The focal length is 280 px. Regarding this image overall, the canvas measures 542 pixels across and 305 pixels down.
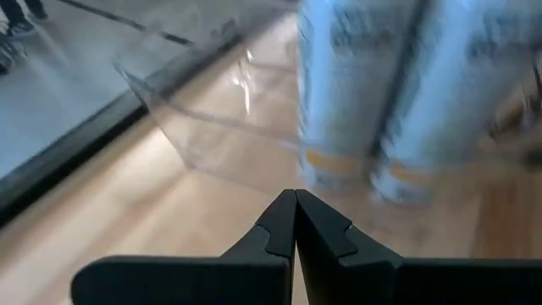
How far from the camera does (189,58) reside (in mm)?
339

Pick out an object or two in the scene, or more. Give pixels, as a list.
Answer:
- clear bin wall (212, 127)

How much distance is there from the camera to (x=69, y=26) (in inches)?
96.96

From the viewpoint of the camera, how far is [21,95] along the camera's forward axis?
1.860m

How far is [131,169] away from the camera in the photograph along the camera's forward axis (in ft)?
0.853

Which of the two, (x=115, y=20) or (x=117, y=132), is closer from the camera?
(x=117, y=132)

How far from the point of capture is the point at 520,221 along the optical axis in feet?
0.673

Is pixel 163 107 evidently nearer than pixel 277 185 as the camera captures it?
No

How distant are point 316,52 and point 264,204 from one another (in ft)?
0.434

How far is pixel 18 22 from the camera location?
2.448 m

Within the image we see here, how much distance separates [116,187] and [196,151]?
0.078 m

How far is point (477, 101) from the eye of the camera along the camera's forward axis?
0.126 meters

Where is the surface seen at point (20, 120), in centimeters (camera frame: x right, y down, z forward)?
(-157.5, -21.7, 169.6)

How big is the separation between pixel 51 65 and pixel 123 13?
859 millimetres

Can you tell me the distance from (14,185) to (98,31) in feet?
8.943

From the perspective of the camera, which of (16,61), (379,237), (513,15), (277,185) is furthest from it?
(16,61)

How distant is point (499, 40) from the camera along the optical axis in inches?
4.16

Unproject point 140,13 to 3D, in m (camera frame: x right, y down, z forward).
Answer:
(-1.244, -1.326, 2.548)
